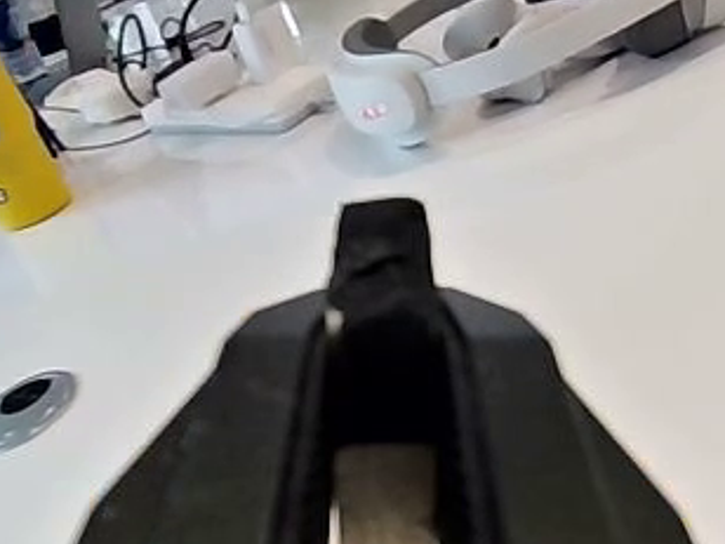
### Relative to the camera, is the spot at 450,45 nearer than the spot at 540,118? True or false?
False.

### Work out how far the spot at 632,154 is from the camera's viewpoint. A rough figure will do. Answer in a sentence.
The distance between the camera and the spot at 632,154 comes out to 39 cm.

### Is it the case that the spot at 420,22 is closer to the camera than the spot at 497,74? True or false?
False.

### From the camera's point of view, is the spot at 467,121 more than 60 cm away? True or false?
False.

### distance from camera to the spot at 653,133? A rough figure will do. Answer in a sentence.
The spot at 653,133 sits 40 cm from the camera.

